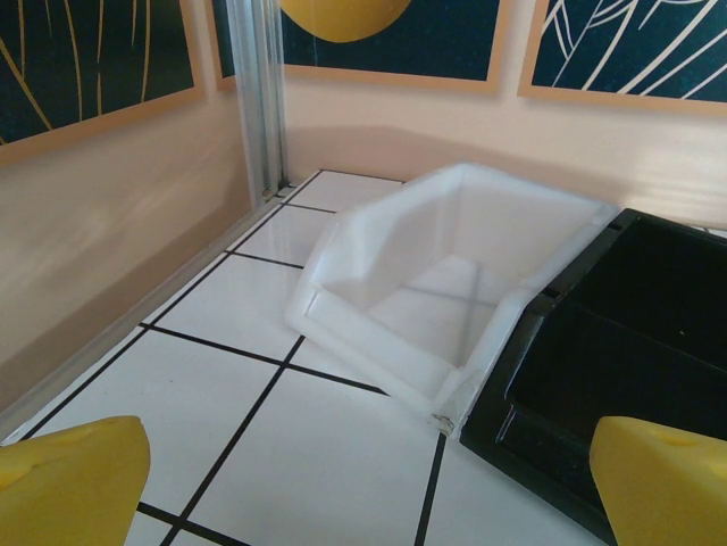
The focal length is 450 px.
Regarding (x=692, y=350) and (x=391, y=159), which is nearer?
(x=692, y=350)

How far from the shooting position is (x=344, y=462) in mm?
218

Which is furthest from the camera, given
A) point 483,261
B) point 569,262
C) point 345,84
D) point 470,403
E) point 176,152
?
point 345,84

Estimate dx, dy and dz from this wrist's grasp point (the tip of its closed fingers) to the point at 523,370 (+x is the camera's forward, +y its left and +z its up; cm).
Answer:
(10.6, -7.1, -0.8)

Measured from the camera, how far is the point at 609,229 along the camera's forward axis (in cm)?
25.6

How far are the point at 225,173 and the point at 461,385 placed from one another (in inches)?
14.56

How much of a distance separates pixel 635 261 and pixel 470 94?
0.244m

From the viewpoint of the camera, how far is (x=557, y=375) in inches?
10.45

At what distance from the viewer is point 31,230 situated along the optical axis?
286 millimetres

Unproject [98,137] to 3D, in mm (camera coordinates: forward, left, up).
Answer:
(323, 191, 100)

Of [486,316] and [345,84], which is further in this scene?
[345,84]

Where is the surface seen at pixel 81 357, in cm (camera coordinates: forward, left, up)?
(27.5, 17.3, -5.1)

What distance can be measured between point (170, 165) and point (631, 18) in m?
0.414

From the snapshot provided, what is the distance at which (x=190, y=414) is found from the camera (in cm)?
23.9

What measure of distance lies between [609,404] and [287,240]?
26.9 centimetres

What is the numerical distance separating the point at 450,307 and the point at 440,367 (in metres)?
0.107

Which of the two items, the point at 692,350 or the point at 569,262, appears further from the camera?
the point at 692,350

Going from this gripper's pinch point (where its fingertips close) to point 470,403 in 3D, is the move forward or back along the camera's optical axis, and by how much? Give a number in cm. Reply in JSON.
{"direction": "forward", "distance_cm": 10.8}

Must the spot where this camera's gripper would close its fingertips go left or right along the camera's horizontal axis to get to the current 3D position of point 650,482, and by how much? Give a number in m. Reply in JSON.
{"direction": "right", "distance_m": 0.048}

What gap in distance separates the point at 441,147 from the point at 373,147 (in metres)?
0.076

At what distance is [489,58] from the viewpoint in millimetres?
422

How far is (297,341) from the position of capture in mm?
287

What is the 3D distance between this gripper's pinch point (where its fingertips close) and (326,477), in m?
0.133

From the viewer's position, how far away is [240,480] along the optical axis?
0.683 ft

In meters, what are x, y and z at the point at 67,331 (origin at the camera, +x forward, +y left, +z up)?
(0.325, 0.215, -0.041)

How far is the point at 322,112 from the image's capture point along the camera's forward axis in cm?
50.0

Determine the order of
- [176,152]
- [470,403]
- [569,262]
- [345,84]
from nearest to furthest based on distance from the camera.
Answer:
1. [470,403]
2. [569,262]
3. [176,152]
4. [345,84]
